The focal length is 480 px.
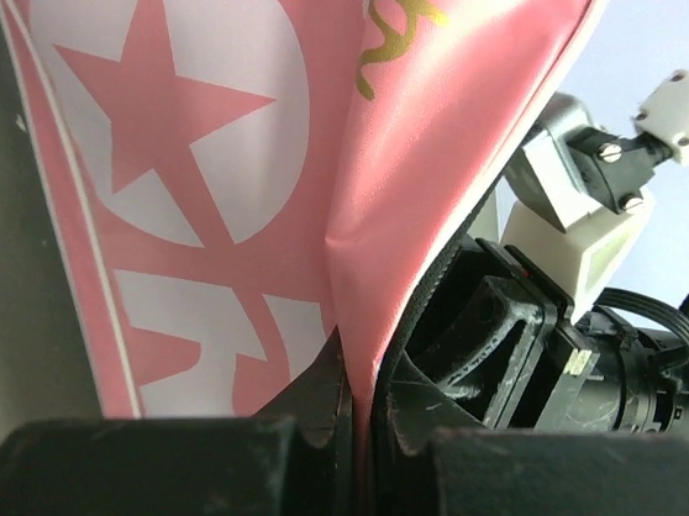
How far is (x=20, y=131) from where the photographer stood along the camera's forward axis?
21.5 cm

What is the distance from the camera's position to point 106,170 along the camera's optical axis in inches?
7.96

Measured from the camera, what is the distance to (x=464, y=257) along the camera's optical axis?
185 mm

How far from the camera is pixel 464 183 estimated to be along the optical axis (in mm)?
90

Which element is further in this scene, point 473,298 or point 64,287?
point 64,287

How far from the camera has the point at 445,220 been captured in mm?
90

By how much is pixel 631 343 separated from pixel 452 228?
0.469ft

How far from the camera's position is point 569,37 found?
9.0 centimetres

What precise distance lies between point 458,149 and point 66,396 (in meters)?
0.224

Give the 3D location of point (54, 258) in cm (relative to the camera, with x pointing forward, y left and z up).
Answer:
(22.7, 13.4, 0.0)

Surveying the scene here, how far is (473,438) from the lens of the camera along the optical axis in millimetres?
33

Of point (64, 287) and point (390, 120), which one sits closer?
point (390, 120)

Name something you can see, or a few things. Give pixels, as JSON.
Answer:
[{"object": "pink fabric", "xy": [210, 162]}]

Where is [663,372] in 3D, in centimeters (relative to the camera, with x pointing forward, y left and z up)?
(18.4, -12.7, -4.5)

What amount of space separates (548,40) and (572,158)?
67 mm

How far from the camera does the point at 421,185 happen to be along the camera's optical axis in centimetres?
9.5

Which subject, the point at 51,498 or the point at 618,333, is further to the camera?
the point at 618,333
